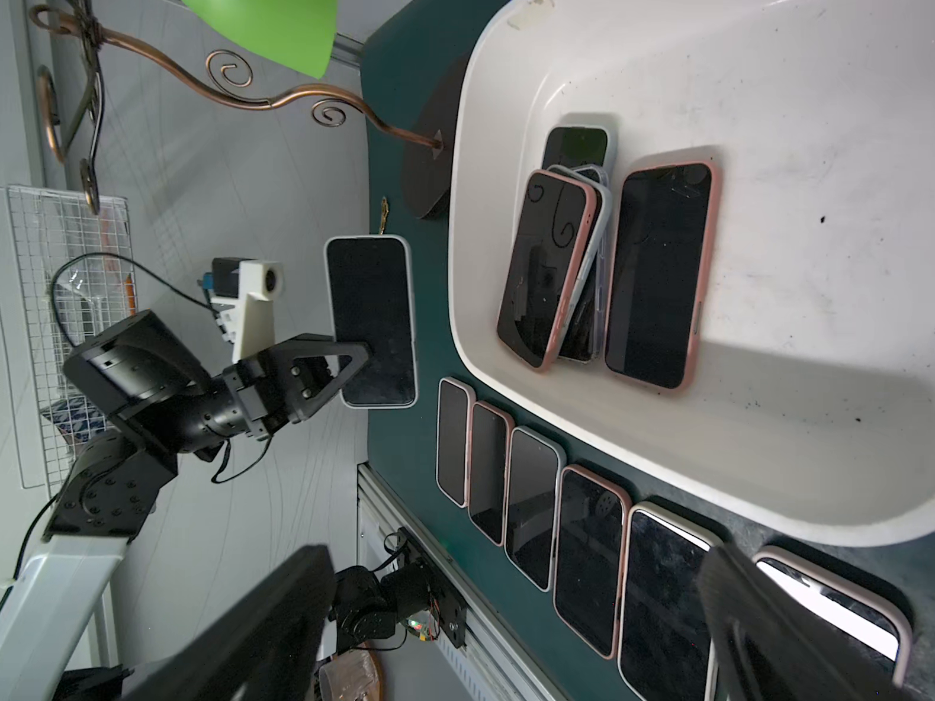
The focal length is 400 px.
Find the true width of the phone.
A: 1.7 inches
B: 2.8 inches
B
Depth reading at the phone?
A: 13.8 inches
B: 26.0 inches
A
